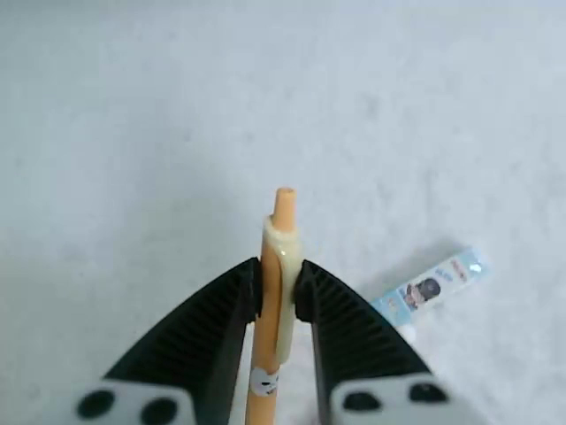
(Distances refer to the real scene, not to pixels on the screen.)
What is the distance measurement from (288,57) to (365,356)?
0.21m

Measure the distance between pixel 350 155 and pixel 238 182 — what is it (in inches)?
2.85

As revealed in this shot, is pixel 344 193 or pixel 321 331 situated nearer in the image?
pixel 321 331

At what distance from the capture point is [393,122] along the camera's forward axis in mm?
234

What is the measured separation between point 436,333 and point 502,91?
137 millimetres

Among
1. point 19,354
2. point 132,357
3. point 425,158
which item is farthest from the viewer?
point 19,354

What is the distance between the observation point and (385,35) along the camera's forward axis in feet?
0.79

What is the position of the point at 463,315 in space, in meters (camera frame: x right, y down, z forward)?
(0.090, 0.054, 0.211)

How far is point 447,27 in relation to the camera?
232mm

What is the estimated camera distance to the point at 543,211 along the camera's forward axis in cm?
20.9

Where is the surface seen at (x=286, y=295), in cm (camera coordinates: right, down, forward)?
(-0.2, 2.8, 13.7)

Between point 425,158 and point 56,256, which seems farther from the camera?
point 56,256

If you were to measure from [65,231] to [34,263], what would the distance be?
33 mm

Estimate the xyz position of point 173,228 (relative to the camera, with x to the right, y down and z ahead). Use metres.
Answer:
(-0.077, 0.010, 0.260)

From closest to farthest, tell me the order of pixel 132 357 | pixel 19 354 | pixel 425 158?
1. pixel 132 357
2. pixel 425 158
3. pixel 19 354

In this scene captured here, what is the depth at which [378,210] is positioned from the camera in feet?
0.75

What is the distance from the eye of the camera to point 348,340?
0.315 ft

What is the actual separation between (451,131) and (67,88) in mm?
270

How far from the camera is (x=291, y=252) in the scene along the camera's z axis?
0.448 feet

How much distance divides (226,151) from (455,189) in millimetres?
140

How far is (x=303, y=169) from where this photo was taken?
9.60 inches

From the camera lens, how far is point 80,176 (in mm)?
284
